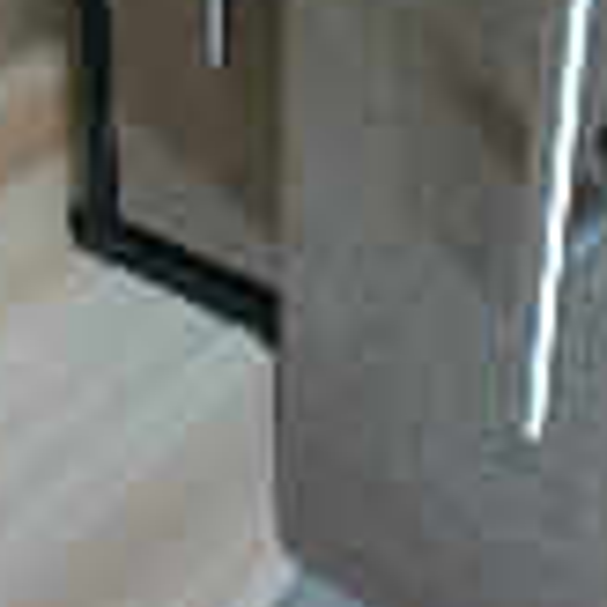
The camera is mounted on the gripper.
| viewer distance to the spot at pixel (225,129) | 47.3 centimeters |
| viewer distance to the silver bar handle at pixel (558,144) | 20.3 centimeters |
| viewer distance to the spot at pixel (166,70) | 49.0 centimeters |
